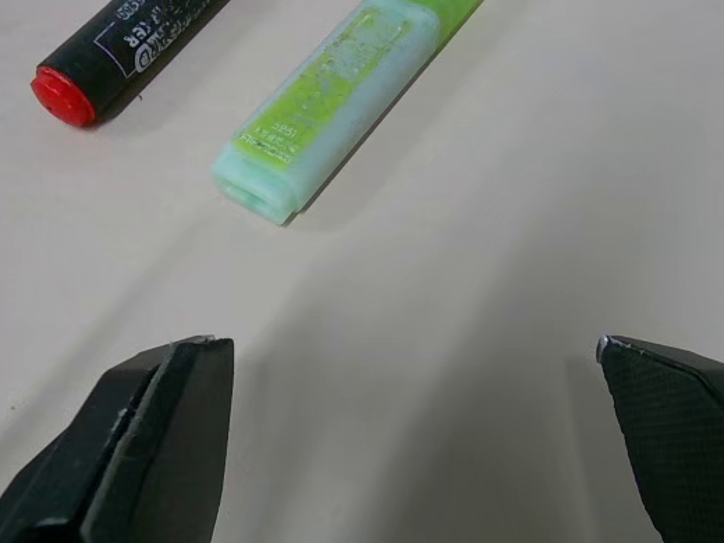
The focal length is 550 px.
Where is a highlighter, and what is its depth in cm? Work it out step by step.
Position in the image: (302, 132)
Edge pixels: (319, 46), (388, 105)
Size in pixels = √((388 − 319)² + (105 − 46)²) = 91 px
Real size ≈ 2.3 cm
Distance from the camera = focal length × real size / size in pixels = 550 × 2.3 / 91 = 13.9 cm
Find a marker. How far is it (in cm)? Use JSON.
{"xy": [82, 77], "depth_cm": 14.3}
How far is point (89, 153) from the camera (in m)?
0.151
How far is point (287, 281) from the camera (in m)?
0.130
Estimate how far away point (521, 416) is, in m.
0.114
